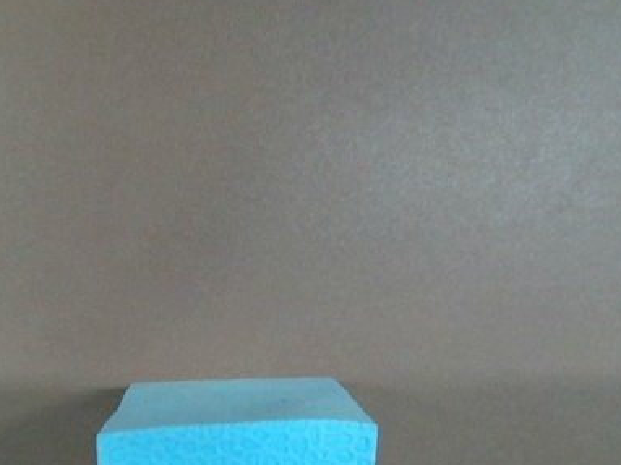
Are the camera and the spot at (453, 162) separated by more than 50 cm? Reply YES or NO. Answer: NO
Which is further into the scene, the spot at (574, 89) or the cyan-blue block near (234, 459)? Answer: When the spot at (574, 89) and the cyan-blue block near (234, 459) are compared by camera distance, the farther is the spot at (574, 89).
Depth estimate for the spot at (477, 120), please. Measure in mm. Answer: The depth of the spot at (477, 120) is 222 mm.
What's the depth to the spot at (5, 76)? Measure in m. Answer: The depth of the spot at (5, 76) is 0.204 m.
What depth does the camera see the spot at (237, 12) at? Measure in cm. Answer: From the lens, the spot at (237, 12) is about 21.4 cm away.
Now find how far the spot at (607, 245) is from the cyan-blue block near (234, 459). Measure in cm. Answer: The direct distance between the cyan-blue block near (234, 459) and the spot at (607, 245) works out to 16.3 cm.
